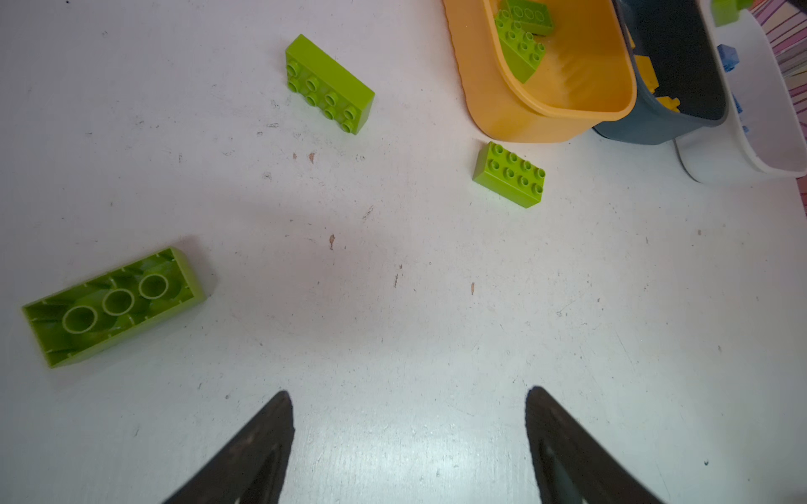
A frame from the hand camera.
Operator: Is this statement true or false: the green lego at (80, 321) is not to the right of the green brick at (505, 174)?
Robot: true
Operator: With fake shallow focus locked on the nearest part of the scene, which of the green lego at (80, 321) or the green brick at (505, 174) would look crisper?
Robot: the green lego
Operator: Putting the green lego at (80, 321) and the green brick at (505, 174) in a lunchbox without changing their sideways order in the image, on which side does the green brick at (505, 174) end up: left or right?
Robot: right
